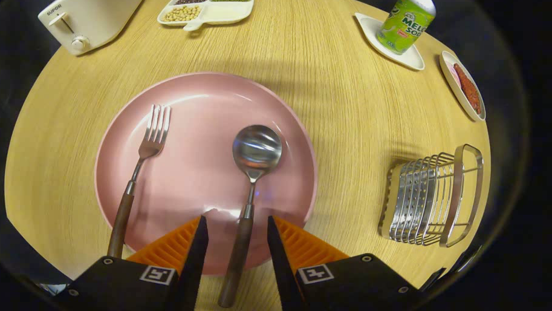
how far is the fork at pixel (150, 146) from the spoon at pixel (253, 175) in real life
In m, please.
0.11
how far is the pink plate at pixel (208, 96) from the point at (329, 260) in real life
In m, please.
0.20
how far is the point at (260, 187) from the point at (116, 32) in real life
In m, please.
0.38
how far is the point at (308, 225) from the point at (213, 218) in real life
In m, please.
0.09
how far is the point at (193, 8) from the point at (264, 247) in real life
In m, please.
0.41
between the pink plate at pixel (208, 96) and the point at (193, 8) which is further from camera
point at (193, 8)
